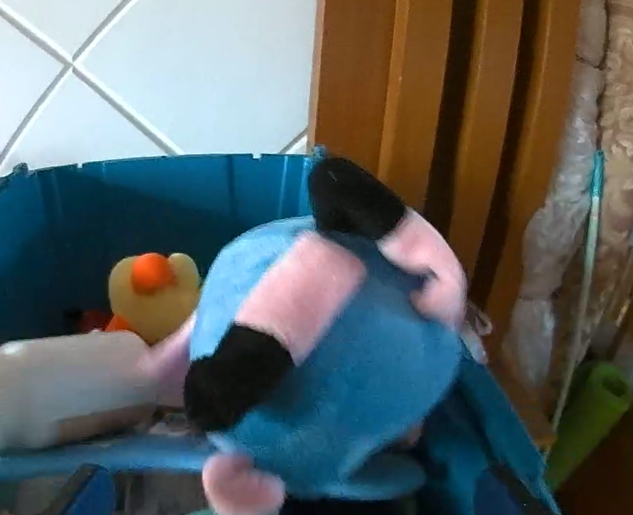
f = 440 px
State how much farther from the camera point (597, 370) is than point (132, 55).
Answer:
It's 29.9 centimeters deeper.
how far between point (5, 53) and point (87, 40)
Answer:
It comes to 17.0 centimeters.
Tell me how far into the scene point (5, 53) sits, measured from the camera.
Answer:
About 60.6 centimeters from the camera.
